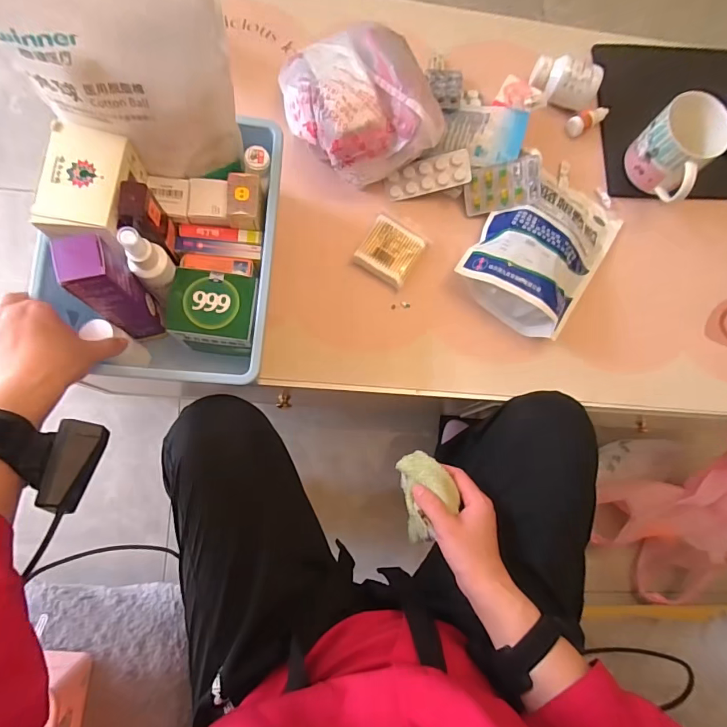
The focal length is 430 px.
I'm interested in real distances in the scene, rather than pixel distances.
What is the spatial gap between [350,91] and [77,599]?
68.4cm

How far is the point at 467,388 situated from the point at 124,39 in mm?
518

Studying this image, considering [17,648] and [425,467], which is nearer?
[17,648]

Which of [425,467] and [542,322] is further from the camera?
[542,322]

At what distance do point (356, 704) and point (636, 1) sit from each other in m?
1.821

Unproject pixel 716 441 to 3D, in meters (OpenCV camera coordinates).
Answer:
(0.683, 0.155, 0.813)

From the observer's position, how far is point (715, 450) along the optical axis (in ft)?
2.680

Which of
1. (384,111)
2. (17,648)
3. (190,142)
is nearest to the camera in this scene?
(17,648)

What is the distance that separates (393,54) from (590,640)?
31.98 inches

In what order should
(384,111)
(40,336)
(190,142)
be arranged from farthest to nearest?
(384,111) > (190,142) > (40,336)

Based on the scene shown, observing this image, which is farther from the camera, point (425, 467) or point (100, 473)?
point (100, 473)

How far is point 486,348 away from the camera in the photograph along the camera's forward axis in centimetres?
61.6

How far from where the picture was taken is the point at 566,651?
344 millimetres

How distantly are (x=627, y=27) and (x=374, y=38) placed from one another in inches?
48.42

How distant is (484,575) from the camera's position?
1.248ft

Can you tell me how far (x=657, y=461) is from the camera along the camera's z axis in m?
0.902

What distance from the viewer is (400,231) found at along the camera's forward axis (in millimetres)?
612

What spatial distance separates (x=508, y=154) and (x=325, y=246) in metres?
0.276

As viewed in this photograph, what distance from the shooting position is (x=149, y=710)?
44.5cm

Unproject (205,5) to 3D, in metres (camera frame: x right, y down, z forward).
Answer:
(-0.124, -0.277, 0.372)

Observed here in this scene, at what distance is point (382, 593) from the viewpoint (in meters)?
0.466

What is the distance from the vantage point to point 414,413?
0.919 m

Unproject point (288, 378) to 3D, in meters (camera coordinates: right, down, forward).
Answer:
(-0.100, 0.023, 0.580)
